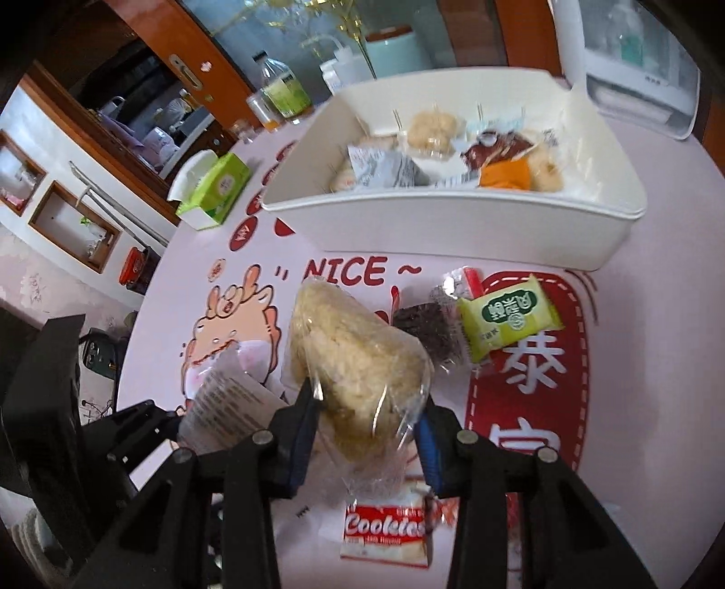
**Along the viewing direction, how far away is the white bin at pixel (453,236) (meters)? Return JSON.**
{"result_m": 0.199}

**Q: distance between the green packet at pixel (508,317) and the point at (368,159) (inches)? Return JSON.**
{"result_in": 7.2}

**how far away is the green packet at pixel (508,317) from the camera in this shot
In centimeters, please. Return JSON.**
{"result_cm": 17.8}

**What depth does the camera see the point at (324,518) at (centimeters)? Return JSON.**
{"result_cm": 18.2}

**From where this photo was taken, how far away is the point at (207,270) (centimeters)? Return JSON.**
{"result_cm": 38.4}

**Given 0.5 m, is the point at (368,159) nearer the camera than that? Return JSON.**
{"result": true}

